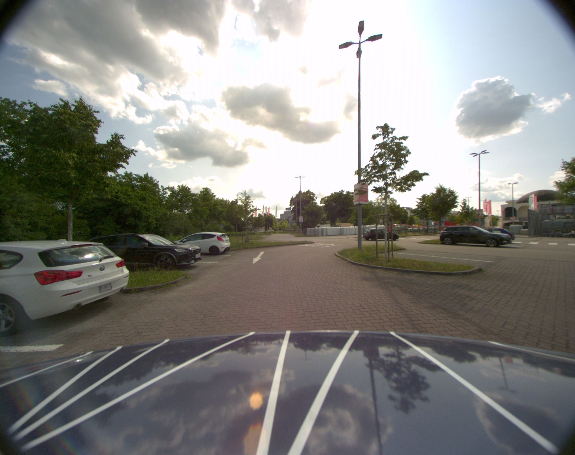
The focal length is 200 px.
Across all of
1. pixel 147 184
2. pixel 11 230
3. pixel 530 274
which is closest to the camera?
pixel 530 274

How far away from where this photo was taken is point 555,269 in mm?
7719

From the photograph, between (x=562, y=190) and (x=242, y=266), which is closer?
(x=242, y=266)

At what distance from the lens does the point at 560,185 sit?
55.3 meters

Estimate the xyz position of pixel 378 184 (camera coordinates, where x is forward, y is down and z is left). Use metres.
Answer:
(8.76, -1.94, -3.91)

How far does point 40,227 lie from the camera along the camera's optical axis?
434 inches

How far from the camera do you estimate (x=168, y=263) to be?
25.0 ft

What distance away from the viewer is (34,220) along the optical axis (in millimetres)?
10915

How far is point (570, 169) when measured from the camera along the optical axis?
52.8 metres

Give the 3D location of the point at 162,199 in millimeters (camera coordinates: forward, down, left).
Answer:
(33073, -4886, 20689)

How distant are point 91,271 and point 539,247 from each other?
1007 inches

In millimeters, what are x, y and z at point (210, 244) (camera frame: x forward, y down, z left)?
(12548, 938, 4863)

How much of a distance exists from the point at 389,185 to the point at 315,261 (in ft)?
15.6

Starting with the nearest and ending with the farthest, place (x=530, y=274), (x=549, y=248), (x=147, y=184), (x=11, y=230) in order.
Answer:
1. (x=530, y=274)
2. (x=11, y=230)
3. (x=549, y=248)
4. (x=147, y=184)

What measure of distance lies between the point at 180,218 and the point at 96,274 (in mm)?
26314

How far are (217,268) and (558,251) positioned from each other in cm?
2077

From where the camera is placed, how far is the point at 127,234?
51.5ft

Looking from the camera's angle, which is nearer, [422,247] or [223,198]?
[422,247]

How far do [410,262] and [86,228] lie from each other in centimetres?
2121

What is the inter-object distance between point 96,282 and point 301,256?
30.8 feet

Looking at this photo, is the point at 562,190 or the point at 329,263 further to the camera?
the point at 562,190

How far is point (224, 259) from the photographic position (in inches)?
460

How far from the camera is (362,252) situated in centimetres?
1038
